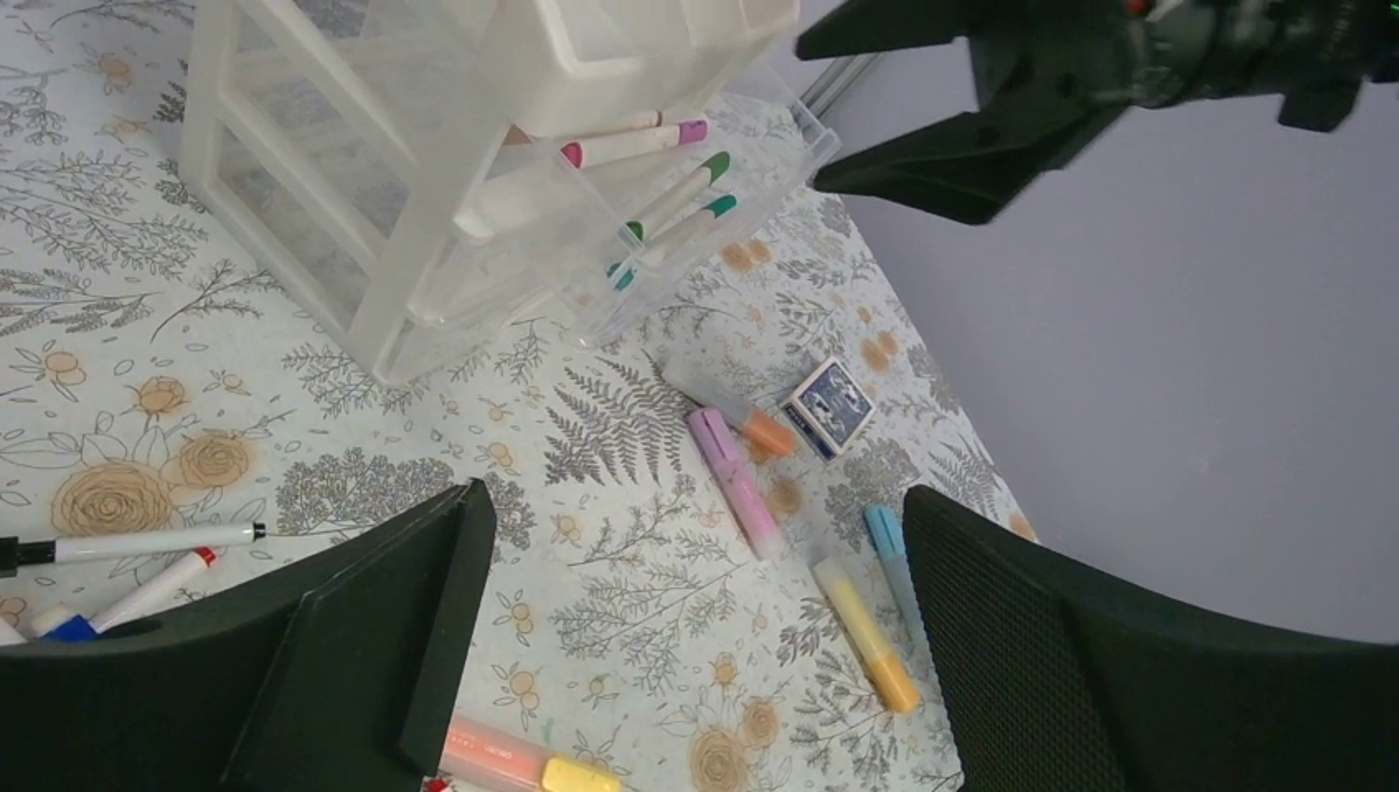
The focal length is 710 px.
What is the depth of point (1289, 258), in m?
0.634
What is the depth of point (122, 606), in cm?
28.0
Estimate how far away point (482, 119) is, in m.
0.271
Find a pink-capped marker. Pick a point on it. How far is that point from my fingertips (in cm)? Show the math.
Where the fingertips would meet: pixel (692, 493), depth ≈ 14.9 cm
Pink-capped marker: pixel (711, 433), depth ≈ 51.4 cm
Ahead = object depth − fingertip depth = 51.4 − 14.9 = 36.5 cm
Right of the fingertips ≈ 0.9 cm
Down from the fingertips ≈ 0.3 cm
Distance = √(ahead² + right² + down²) = √(36.5² + 0.9² + 0.3²) = 36.5 cm
